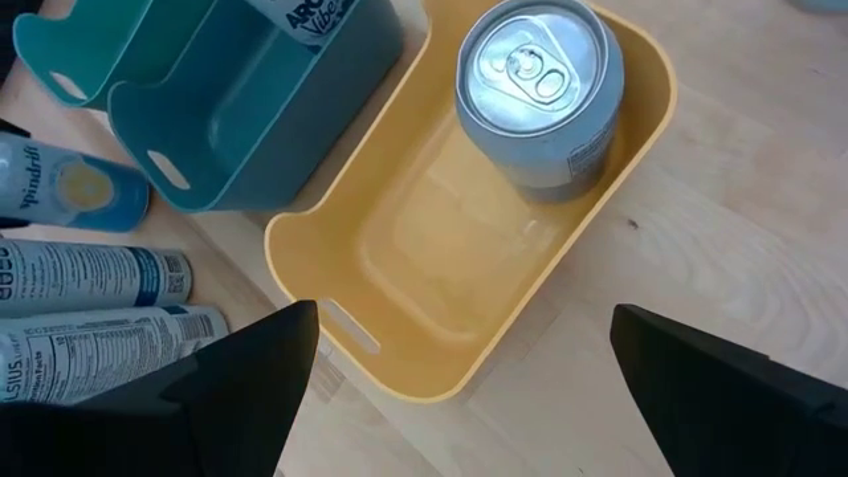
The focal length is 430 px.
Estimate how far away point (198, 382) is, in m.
0.064
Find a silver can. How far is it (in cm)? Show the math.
Pixel: (539, 68)
Endpoints: (456, 100), (619, 100)
Size in pixels = 619 - 456 = 163 px
Actual size ≈ 5.9 cm
Distance from the camera = focal length * actual size / size in pixels = 430 * 5.9 / 163 = 15.6 cm
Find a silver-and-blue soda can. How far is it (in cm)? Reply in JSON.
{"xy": [69, 190], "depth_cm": 32.4}
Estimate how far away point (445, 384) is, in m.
0.214
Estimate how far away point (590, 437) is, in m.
0.251
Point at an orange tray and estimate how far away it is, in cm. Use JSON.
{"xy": [422, 252], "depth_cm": 29.4}
